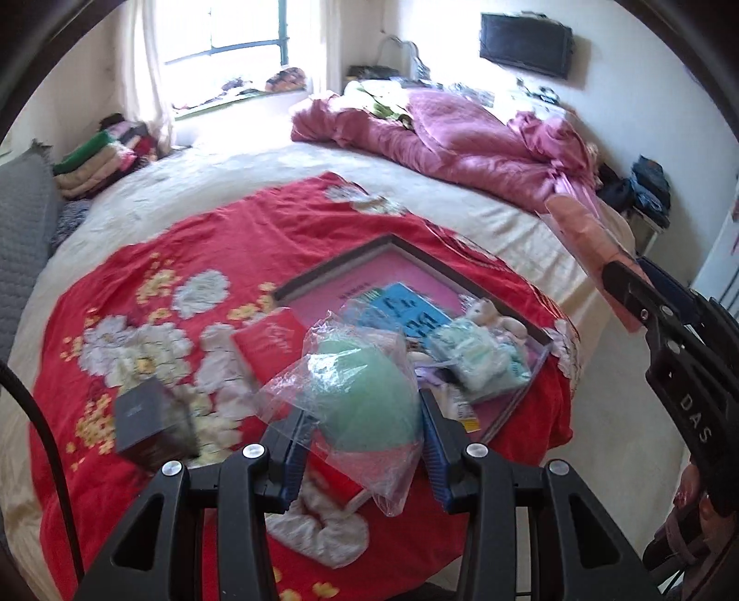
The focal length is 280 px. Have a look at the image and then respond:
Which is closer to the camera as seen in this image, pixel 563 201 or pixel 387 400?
pixel 387 400

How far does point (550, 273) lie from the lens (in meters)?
0.454

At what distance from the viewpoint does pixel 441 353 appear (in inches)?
10.97

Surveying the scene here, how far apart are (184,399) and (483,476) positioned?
34.4 cm

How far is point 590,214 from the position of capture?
0.127 m

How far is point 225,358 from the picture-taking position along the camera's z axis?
12.62 inches

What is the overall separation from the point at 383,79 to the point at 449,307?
3.274 metres

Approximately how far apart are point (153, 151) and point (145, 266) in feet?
6.930

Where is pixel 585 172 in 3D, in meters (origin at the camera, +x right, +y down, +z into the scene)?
(0.654, -0.452, 0.566)

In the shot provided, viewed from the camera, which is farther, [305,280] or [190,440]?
[305,280]

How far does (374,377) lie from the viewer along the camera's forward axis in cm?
10.1

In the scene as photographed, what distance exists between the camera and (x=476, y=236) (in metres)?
0.516

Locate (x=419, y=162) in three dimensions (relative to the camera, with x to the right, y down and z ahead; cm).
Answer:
(15.8, -48.2, 74.1)

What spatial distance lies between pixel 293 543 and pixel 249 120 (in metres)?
3.151

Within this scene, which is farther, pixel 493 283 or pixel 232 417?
pixel 493 283

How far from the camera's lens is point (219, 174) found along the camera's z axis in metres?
0.813

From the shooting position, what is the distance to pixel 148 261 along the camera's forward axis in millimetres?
445

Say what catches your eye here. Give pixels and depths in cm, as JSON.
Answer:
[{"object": "shallow dark-rimmed pink tray", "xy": [393, 273], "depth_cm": 42.7}]
